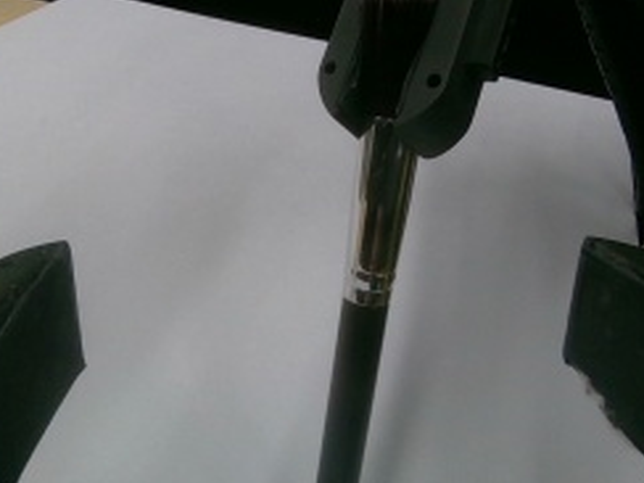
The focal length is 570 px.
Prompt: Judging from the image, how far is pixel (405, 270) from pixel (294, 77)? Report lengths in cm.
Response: Around 21.3 cm.

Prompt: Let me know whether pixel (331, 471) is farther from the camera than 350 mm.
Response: no

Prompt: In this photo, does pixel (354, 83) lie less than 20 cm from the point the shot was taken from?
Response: yes

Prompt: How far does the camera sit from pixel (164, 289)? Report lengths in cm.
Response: It's roughly 26.1 cm from the lens.

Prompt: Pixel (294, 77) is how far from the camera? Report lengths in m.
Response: Around 0.439 m.

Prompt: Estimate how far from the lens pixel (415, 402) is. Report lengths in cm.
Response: That's 23.3 cm.

